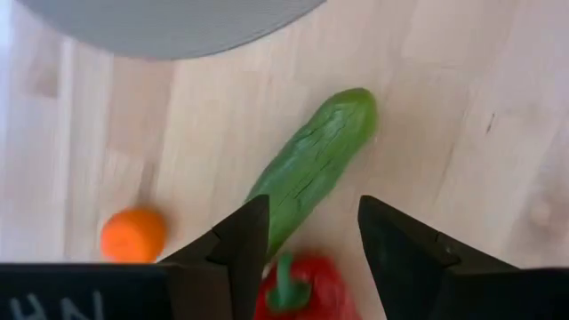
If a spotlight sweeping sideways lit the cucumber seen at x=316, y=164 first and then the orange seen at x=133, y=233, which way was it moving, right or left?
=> left
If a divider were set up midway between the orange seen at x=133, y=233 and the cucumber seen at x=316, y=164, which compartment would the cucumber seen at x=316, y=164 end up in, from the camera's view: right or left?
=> right
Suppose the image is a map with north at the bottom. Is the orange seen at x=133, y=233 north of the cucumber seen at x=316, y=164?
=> yes
